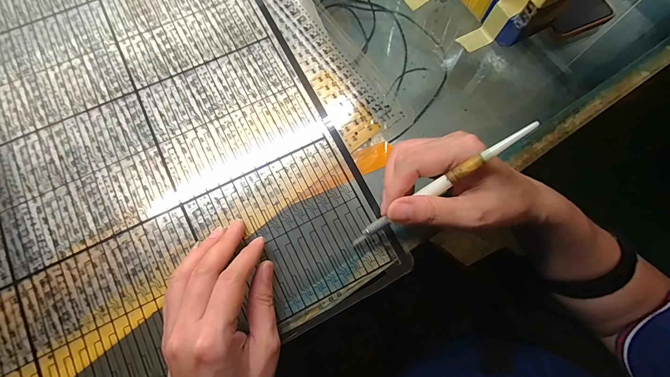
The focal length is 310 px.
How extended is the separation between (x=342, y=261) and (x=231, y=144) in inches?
5.54

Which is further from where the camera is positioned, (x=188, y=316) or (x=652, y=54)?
(x=652, y=54)

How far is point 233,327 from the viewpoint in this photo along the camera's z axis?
197 mm

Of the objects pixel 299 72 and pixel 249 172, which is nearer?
pixel 249 172

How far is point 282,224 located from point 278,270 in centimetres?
3.8

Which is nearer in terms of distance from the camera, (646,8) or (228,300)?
(228,300)

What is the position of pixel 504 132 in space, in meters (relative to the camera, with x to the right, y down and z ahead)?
(0.267, -0.088, 0.492)

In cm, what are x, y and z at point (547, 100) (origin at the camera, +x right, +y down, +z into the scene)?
(34.2, -14.2, 50.3)

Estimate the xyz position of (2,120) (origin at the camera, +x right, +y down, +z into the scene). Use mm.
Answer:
(-299, -61, 281)

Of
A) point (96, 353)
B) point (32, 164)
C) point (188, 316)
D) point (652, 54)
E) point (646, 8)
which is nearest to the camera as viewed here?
point (188, 316)

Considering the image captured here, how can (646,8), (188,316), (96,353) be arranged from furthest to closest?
(646,8) → (96,353) → (188,316)

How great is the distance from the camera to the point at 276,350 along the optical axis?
21.6 centimetres

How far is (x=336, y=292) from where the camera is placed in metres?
0.249

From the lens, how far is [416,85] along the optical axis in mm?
504

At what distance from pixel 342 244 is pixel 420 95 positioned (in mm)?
335

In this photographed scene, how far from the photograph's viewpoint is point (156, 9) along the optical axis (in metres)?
0.319

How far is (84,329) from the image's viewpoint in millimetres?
238

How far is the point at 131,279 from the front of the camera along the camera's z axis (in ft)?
0.808

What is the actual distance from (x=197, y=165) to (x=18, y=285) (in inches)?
6.37

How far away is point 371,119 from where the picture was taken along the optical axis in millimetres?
286

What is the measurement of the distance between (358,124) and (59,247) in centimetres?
26.7

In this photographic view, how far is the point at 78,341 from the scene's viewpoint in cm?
23.5

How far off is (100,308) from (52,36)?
0.270 m
